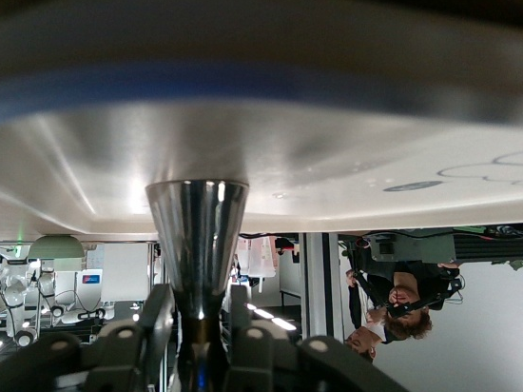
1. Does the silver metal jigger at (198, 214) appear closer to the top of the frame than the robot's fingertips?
Yep
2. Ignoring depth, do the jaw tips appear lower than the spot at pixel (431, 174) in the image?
Yep
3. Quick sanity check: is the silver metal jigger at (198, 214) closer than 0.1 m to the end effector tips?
Yep
